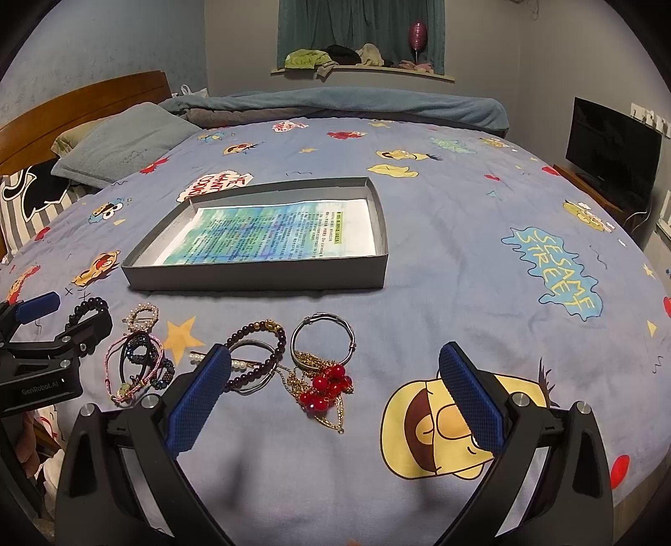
quick q: pixel (158, 234) under 0.6 metres from the cam?
Answer:
Yes.
What's the spatial distance between pixel (290, 60) and pixel (411, 296), in m?
Answer:
~2.366 metres.
Which would the camera see as farther away: pixel (234, 439) or pixel (411, 296)?
Answer:
Pixel (411, 296).
